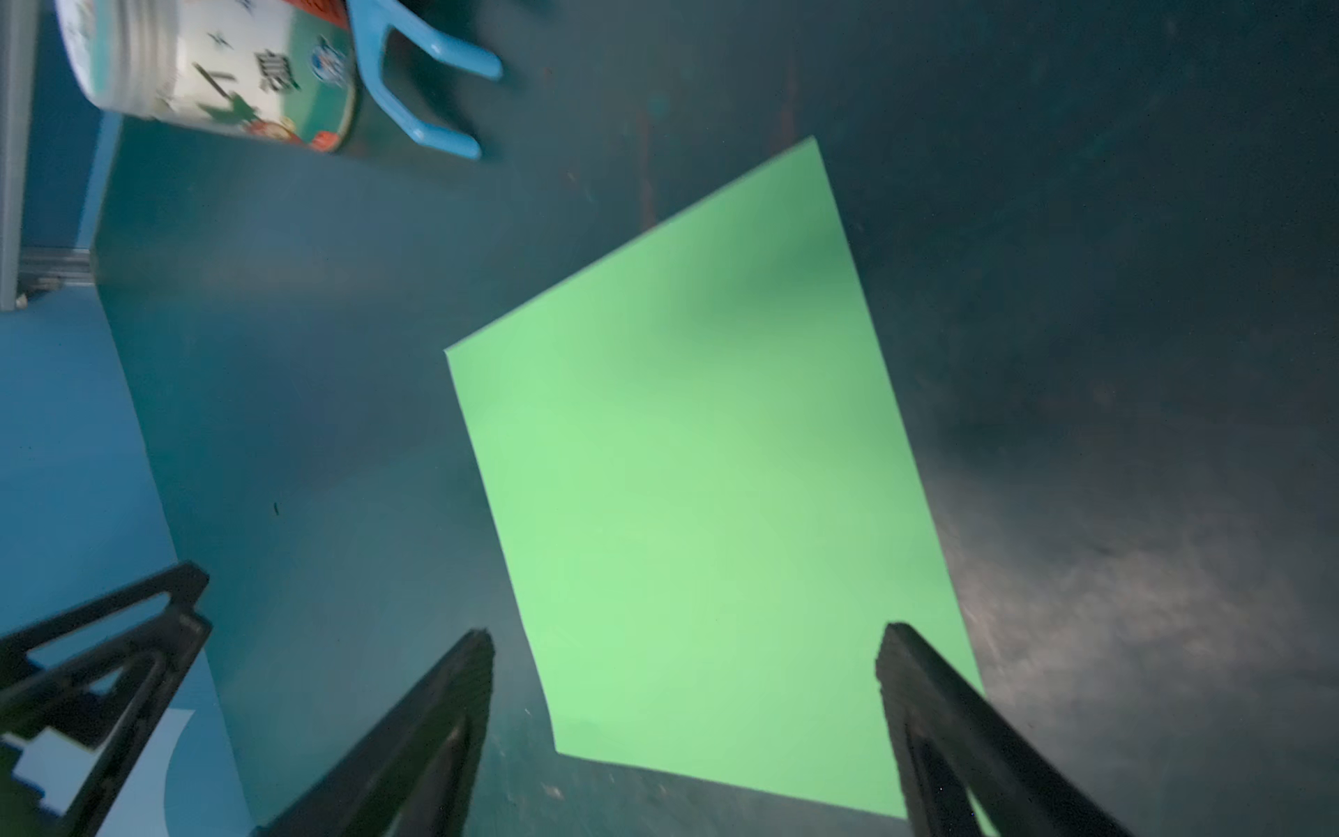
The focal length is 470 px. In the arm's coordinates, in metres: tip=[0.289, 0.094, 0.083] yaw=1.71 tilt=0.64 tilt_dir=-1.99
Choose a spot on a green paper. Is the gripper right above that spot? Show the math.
Green paper: pixel (681, 408)
Spot straight below the gripper: (782, 525)
Gap right in the image: about -0.038 m
Gap up in the image: about 0.034 m
Image right, in the arm's axes = (cos(yaw), sin(yaw)) = (cos(1.71), sin(1.71)) = (-0.139, 0.990)
Image up, in the arm's axes = (-sin(yaw), cos(yaw)) = (-0.990, -0.139)
Move = gap right * image right + gap up * image up = -0.038 * (-0.139, 0.990) + 0.034 * (-0.990, -0.139) = (-0.028, -0.042) m
Target = tip + move = (0.289, 0.094) + (-0.028, -0.042) = (0.261, 0.052) m
Length of the move = sqrt((-0.028)^2 + (-0.042)^2) = 0.050 m
Lined up (within 0.02 m)? 0.050 >= 0.02, so no
